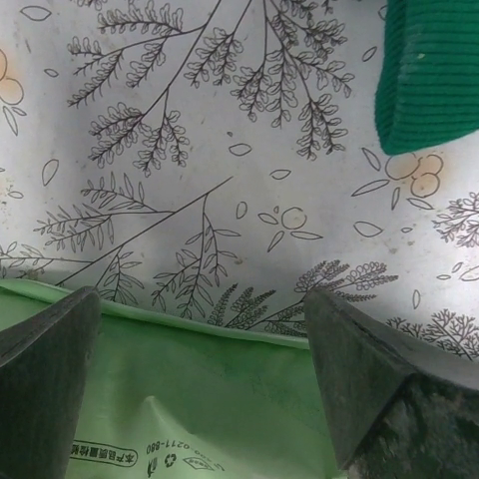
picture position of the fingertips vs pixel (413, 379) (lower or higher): Higher.
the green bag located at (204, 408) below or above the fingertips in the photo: Below.
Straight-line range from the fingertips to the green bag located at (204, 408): 3.6 cm.
